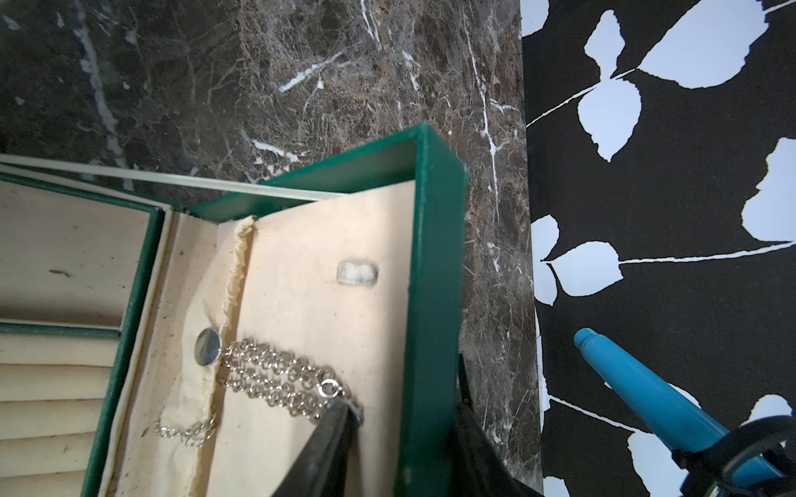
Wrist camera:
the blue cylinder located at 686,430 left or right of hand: right
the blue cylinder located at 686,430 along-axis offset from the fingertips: 4.7cm
